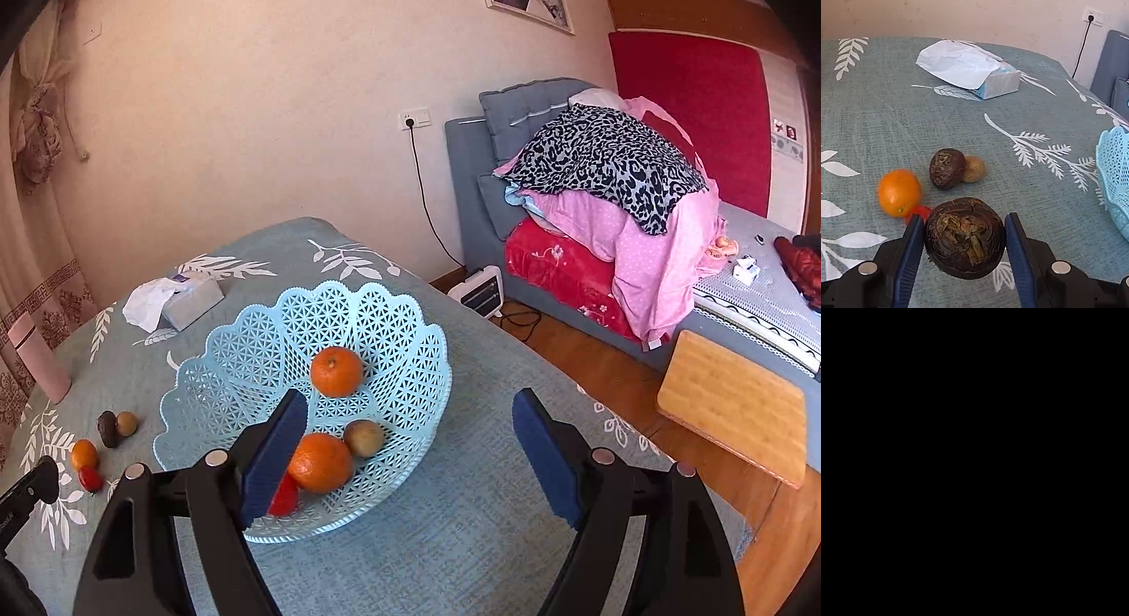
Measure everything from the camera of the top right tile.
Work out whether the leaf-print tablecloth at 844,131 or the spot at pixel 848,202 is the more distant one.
the leaf-print tablecloth at 844,131
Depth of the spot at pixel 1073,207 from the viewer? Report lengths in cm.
around 25.2 centimeters
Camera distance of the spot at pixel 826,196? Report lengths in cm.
around 20.0 centimeters
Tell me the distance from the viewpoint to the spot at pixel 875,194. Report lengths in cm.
around 21.8 centimeters
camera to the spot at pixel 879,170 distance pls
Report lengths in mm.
around 242 millimeters
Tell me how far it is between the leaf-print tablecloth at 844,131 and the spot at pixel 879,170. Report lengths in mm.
around 78 millimeters
